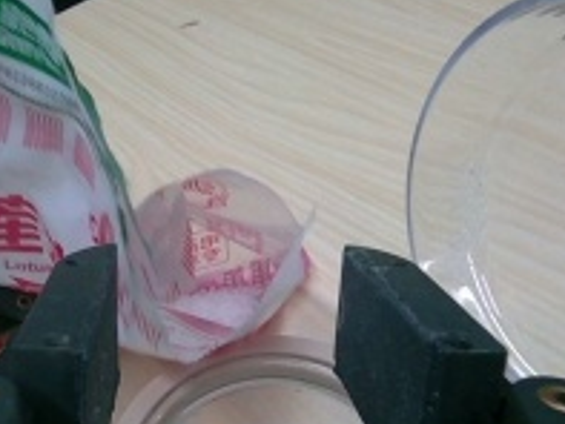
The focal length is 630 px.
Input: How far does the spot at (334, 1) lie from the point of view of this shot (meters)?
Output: Roughly 0.481 m
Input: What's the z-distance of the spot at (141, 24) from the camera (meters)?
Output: Roughly 0.481 m
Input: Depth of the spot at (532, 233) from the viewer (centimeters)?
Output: Roughly 30.7 cm
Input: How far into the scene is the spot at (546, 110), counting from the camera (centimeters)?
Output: Roughly 37.2 cm
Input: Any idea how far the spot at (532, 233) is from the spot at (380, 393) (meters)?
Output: Roughly 0.242 m
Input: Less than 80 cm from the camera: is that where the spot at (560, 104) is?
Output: Yes
